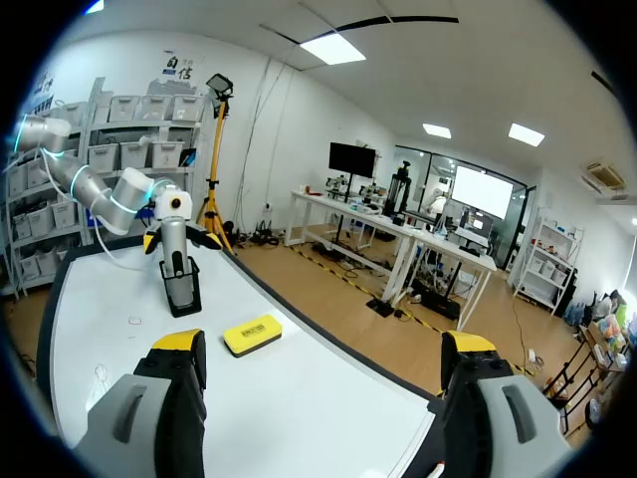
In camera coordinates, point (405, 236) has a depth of 170 cm.
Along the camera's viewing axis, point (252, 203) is 280 cm out.
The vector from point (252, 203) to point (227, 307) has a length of 261 cm.
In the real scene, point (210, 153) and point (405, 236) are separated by 230 cm, point to point.
